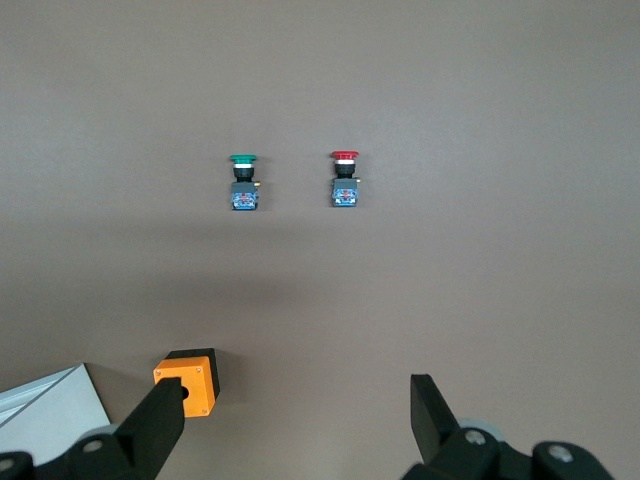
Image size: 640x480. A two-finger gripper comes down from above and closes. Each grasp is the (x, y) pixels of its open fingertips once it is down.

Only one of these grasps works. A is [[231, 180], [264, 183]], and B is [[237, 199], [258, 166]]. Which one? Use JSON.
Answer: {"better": "A", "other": "finger_hits_object"}

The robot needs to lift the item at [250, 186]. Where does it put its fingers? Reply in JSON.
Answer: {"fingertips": [[227, 182], [267, 183]]}

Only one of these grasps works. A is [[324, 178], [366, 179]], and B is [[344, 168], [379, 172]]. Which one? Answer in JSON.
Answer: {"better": "A", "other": "finger_hits_object"}

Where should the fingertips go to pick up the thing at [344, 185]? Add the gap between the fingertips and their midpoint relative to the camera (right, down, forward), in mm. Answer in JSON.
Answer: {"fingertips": [[327, 178], [362, 178]], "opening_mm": 50, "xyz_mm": [33, -92, 567]}

